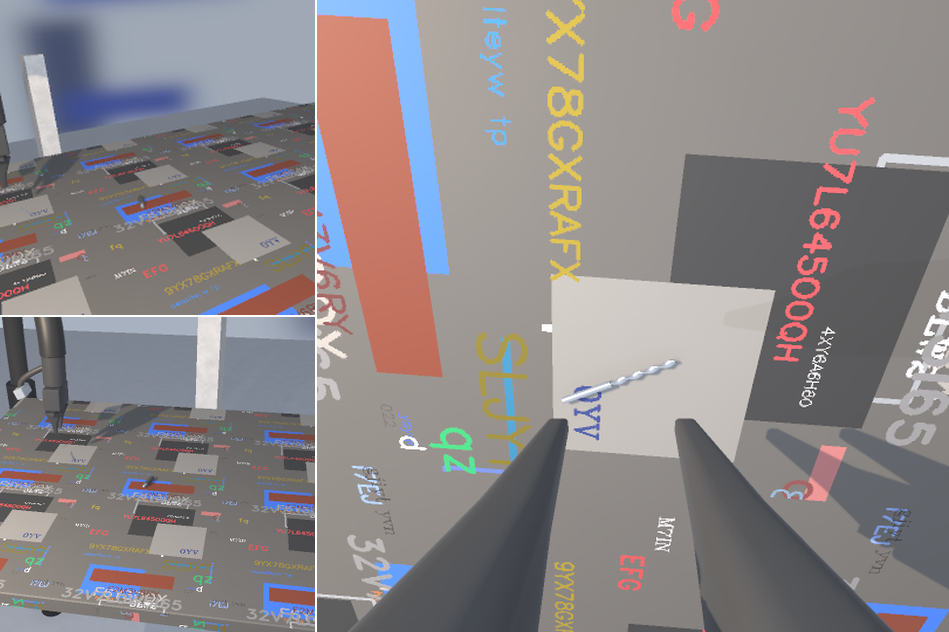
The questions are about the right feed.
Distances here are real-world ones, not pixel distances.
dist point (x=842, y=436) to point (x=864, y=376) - 3.6 centimeters
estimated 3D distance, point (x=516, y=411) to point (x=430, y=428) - 4.9 centimeters
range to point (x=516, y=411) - 18.4 centimeters
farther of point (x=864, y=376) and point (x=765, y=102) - point (x=864, y=376)
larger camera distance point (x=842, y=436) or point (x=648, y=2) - point (x=842, y=436)
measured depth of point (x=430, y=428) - 18.9 centimeters
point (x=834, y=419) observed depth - 18.4 centimeters
